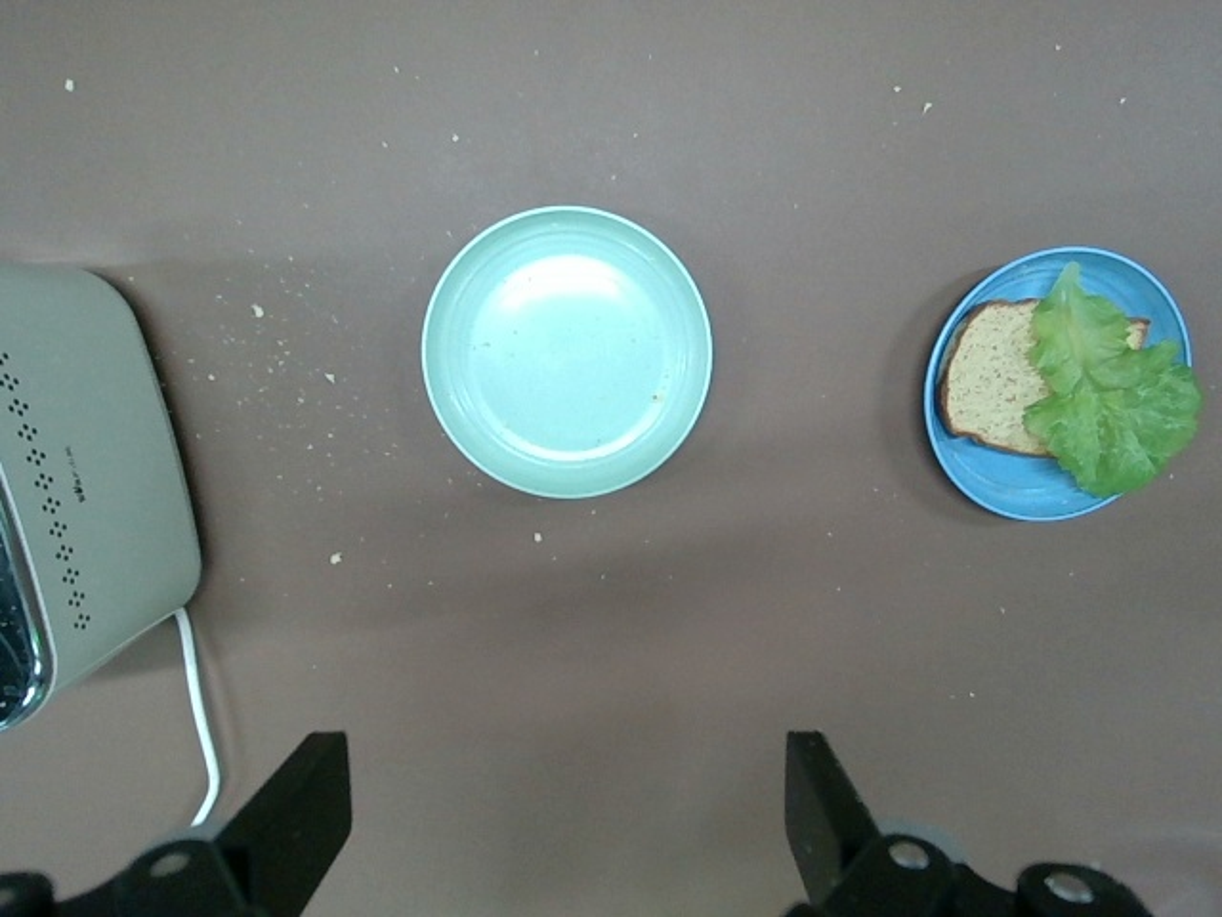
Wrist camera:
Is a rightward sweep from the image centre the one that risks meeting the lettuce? yes
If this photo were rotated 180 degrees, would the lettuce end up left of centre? yes
